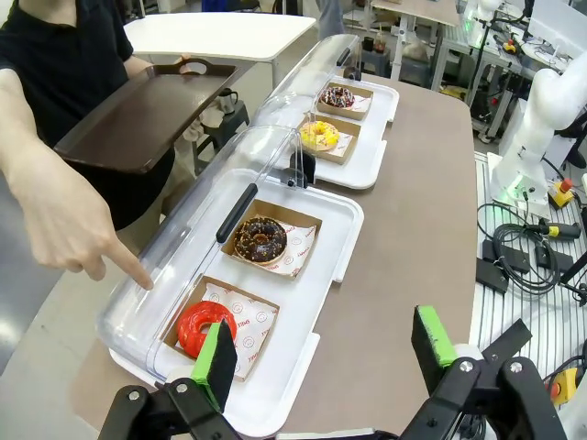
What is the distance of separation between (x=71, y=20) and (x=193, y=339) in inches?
24.95

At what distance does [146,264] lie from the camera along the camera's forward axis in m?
0.391

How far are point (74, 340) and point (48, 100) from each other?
1.241 metres

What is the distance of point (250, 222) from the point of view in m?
0.591

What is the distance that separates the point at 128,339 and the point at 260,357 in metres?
0.217

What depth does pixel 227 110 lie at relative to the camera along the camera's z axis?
1.640m

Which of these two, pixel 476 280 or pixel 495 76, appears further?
pixel 495 76

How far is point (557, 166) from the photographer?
5.724 ft

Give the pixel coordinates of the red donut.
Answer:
[204,327]

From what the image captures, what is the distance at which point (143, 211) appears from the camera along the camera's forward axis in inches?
34.48

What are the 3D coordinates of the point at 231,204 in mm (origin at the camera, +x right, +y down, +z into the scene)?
(-76, -24, 408)

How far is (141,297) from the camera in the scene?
35.1cm

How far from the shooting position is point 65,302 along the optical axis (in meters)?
1.394

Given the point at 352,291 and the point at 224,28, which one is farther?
the point at 224,28

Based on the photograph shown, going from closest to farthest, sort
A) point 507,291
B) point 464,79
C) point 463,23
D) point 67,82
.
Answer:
point 67,82, point 507,291, point 463,23, point 464,79

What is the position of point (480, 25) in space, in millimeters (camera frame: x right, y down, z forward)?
(1486, -1582, 2005)

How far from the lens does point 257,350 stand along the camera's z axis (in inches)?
19.03

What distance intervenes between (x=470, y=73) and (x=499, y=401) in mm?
3187
